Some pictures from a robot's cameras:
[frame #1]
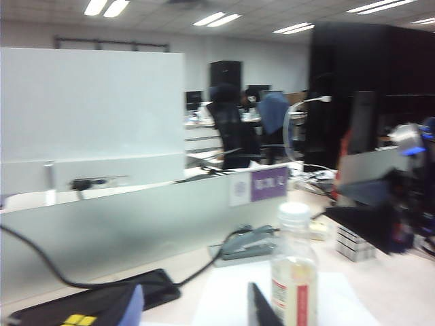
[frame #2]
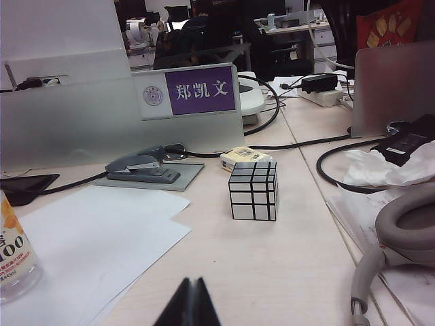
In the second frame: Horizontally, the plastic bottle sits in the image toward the left.
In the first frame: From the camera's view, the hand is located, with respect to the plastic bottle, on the left.
